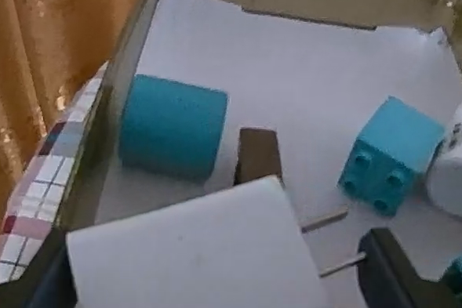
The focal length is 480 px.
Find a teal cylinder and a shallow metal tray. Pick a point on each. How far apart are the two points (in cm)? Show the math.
Teal cylinder: pixel (174, 126), depth ≈ 18.1 cm
Shallow metal tray: pixel (107, 85), depth ≈ 18.2 cm
Difference across the image ≈ 3.1 cm
Depth difference = 18.2 − 18.1 = 0.1 cm
Straight-line distance = √(difference across the image² + depth difference²) = √(3.1² + 0.1²) = 3.1 cm
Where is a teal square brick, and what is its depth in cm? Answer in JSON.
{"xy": [390, 148], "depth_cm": 18.8}
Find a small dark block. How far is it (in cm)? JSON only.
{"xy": [260, 157], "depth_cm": 18.9}
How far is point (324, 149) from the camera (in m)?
0.23
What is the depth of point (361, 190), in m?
0.20
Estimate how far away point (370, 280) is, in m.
0.10
